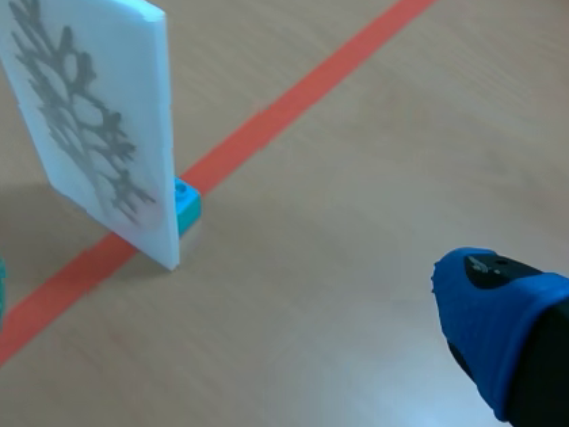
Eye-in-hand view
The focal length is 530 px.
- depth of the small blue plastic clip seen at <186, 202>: 27.9 centimeters
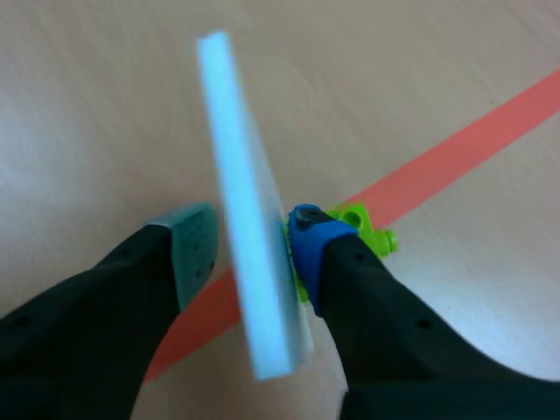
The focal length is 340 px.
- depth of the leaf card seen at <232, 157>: 7.2 centimeters
